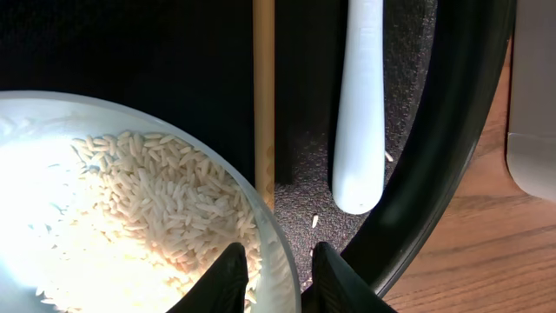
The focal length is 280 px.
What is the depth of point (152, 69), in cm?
10.2
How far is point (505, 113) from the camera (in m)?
0.126
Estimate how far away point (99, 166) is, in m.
0.100
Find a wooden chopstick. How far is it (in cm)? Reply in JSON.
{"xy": [263, 87], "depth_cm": 10.5}
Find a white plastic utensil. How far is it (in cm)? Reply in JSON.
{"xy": [360, 103], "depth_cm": 10.6}
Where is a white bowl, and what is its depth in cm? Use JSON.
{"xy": [103, 200], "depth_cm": 10.2}
